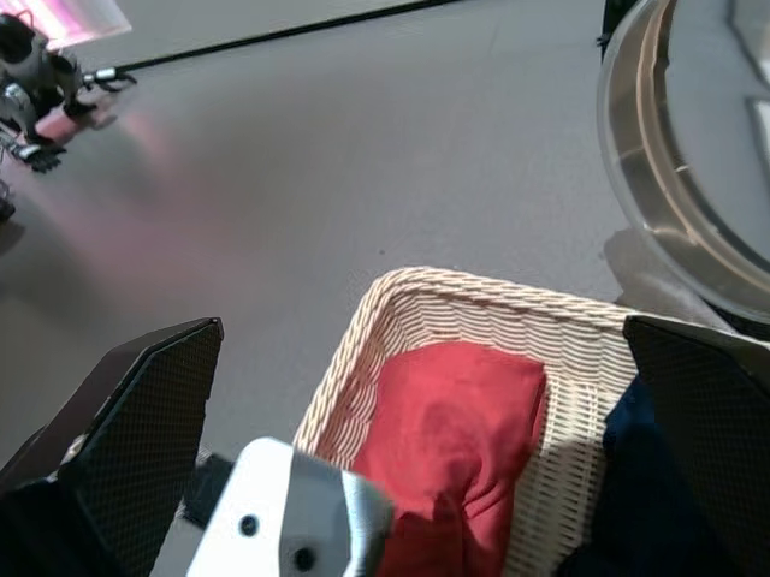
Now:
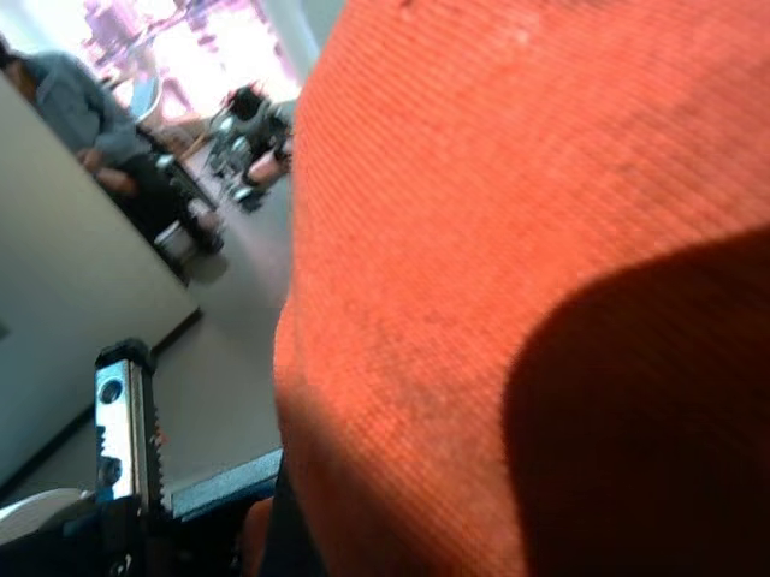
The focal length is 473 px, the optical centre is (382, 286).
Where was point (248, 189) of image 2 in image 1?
[36, 147]
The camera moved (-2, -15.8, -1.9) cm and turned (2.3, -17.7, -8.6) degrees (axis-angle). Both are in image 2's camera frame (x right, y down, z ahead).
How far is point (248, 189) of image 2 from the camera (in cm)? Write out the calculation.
In image 1: (36, 147)
Lens distortion: small
Without the rotation = (36, 147) rotated by (-2.3, 17.7, 8.6) degrees = (244, 153)
Disparity in y = 153 - 189 = -36 px
Pixels from centre = 153 - 286 = -133 px
Depth = (focal length * move down - pixels from centre * move ahead) / disparity = (473 * (-15.8) - (-133) * (-1.9)) / (-36) = (-7473.4 - 252.7) / (-36) = -7726.1 / (-36) = 214.6 cm
